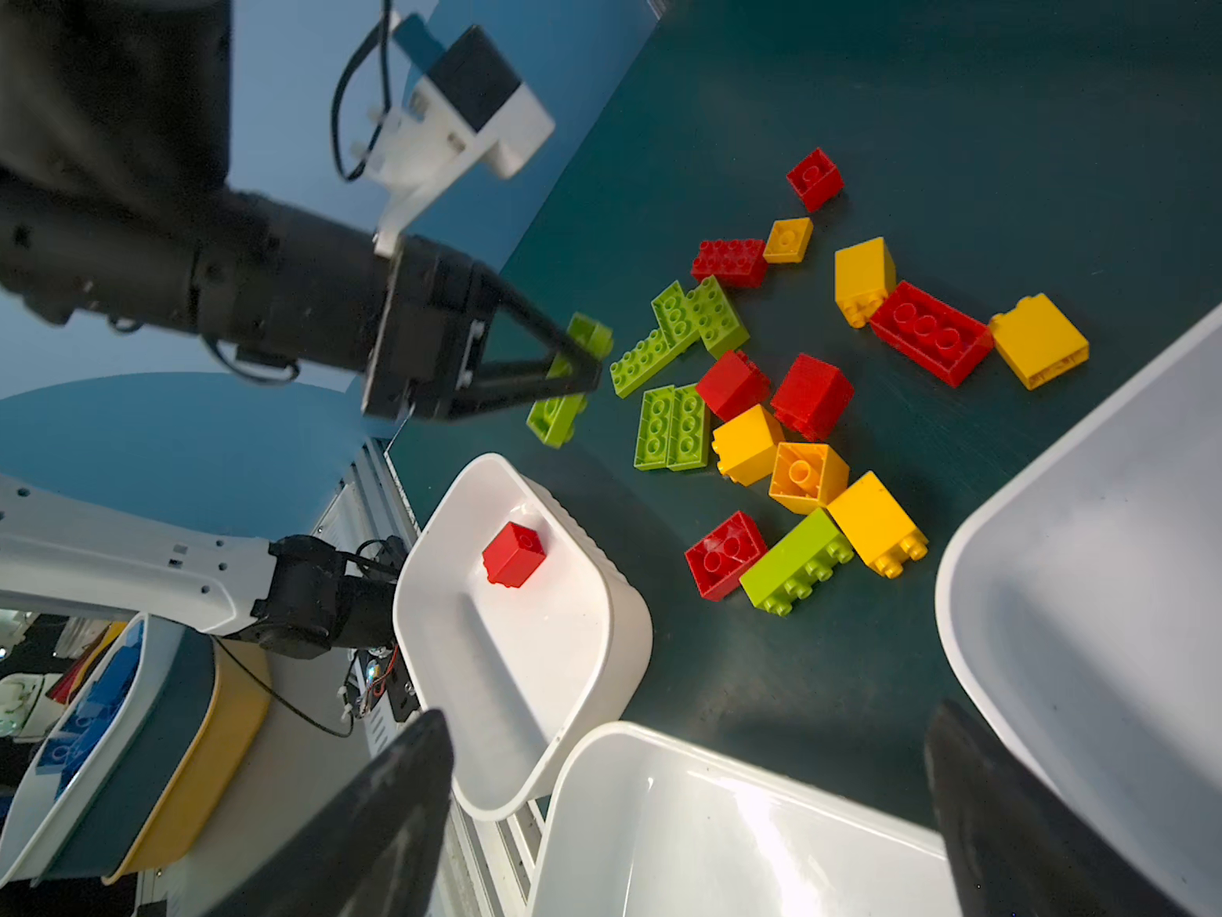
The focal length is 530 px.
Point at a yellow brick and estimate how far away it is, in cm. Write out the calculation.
Location: (1036, 338)
Edge pixels: (1016, 306), (1061, 374)
Size in the image = √((1061 - 1016)² + (374 - 306)²) = 82 px
Actual size ≈ 4.2 cm
Depth = focal length × actual size / size in the image = 530 × 4.2 / 82 = 27.1 cm
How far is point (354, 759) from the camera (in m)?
0.519
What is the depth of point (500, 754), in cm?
37.1
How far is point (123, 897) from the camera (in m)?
0.685
